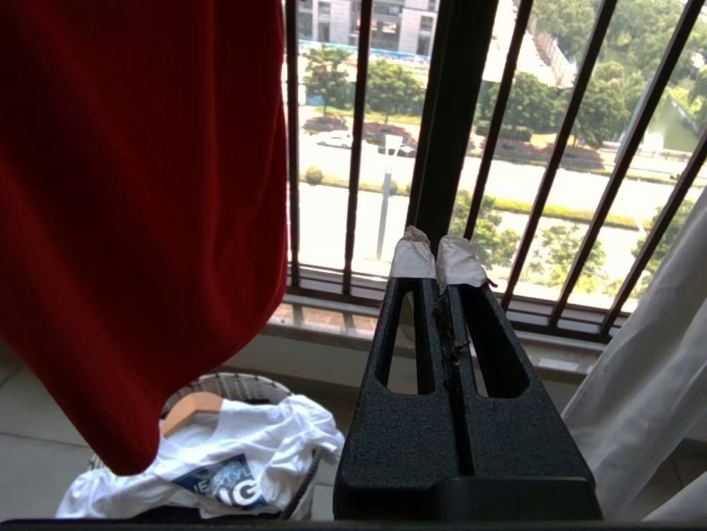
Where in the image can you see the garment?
(104, 185)

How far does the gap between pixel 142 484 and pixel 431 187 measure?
73.3 cm

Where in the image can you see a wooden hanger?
(188,408)

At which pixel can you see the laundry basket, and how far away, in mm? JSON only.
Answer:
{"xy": [229, 385], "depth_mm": 916}

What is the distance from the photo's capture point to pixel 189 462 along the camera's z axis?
2.595ft

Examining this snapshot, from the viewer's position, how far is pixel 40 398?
1.261 metres

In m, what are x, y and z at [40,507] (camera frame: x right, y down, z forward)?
(-0.659, 0.513, 1.066)

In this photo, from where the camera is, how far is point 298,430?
810 mm

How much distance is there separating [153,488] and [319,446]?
0.273 m

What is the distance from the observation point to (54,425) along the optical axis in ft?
3.963

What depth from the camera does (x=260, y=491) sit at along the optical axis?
76.5cm

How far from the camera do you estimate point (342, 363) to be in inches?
48.73

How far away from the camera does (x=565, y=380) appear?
1118mm

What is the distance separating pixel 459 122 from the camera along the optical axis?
876 millimetres

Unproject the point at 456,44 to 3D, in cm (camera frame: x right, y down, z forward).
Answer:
(18.1, -37.9, 80.2)

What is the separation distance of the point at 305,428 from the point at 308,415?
0.081ft

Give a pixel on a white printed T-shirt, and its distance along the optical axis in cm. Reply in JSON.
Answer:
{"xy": [244, 442], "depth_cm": 79.9}
